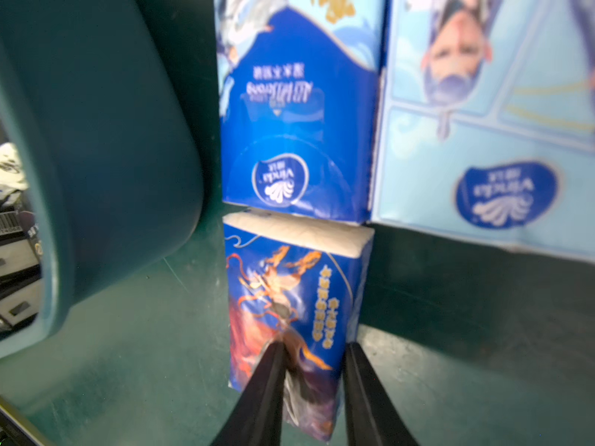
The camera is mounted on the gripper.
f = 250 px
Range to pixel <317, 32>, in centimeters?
I'd say 6.3 centimeters.
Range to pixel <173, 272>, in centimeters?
I'd say 15.5 centimeters.
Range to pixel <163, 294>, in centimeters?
I'd say 16.4 centimeters.
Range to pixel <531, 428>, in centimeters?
I'd say 8.8 centimeters.
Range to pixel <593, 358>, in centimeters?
I'd say 7.7 centimeters.
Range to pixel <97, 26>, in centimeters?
I'd say 8.5 centimeters.
